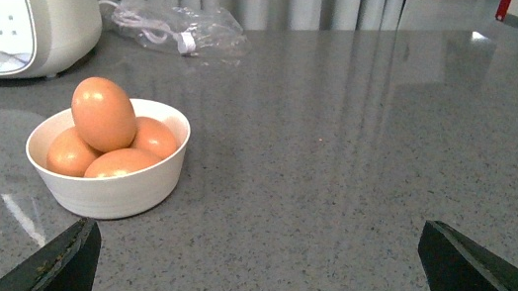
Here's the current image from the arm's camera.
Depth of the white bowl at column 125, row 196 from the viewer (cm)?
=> 25.8
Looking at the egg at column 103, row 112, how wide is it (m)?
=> 0.041
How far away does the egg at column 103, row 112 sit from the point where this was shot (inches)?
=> 10.6
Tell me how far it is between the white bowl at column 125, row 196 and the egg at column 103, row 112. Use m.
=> 0.059
